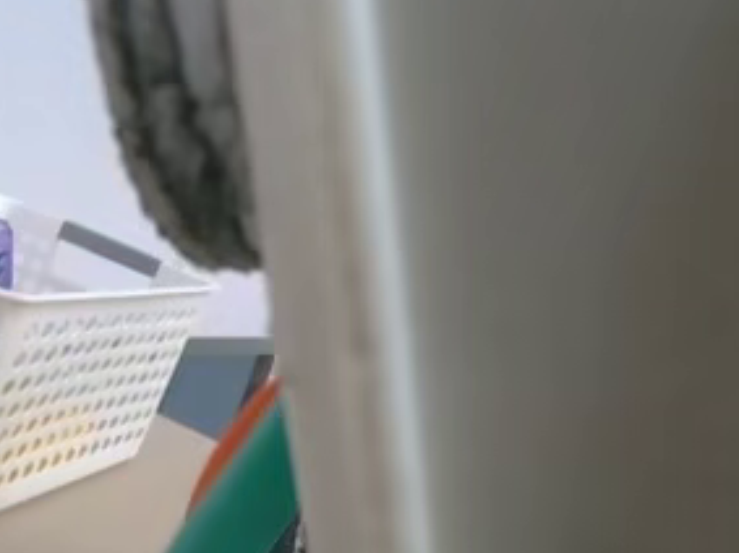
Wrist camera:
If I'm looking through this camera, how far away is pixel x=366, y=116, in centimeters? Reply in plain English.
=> The range from the camera to pixel x=366, y=116 is 6.2 centimetres.
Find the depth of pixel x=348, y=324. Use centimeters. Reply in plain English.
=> The estimated depth of pixel x=348, y=324 from the camera is 6.3 centimetres.
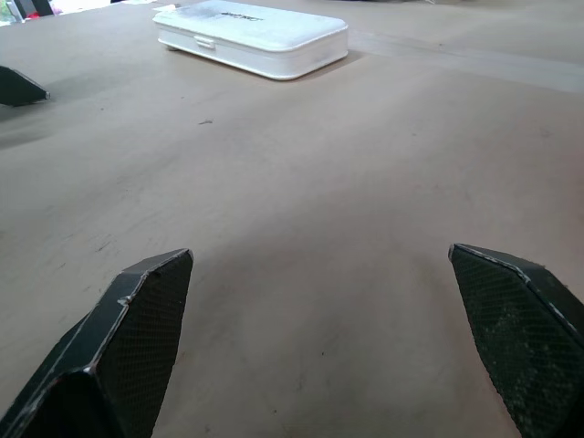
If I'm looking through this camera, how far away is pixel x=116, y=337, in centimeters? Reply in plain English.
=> The range from the camera to pixel x=116, y=337 is 6.2 centimetres.
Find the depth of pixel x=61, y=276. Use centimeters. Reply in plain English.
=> The estimated depth of pixel x=61, y=276 from the camera is 13.0 centimetres.
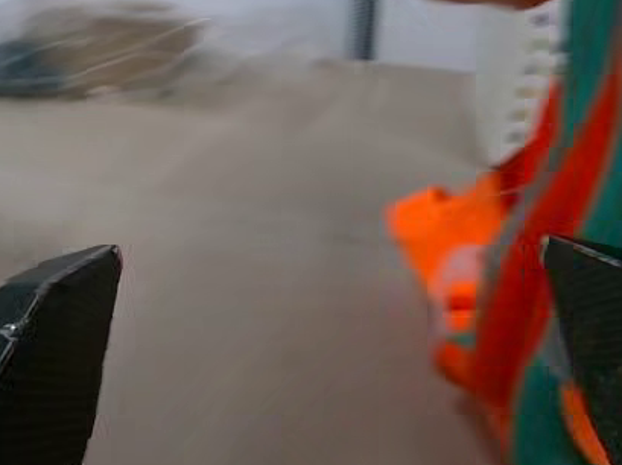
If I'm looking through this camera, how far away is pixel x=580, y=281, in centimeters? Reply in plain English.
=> The range from the camera to pixel x=580, y=281 is 9.4 centimetres.
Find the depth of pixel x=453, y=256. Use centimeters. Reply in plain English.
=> The estimated depth of pixel x=453, y=256 from the camera is 23.1 centimetres.
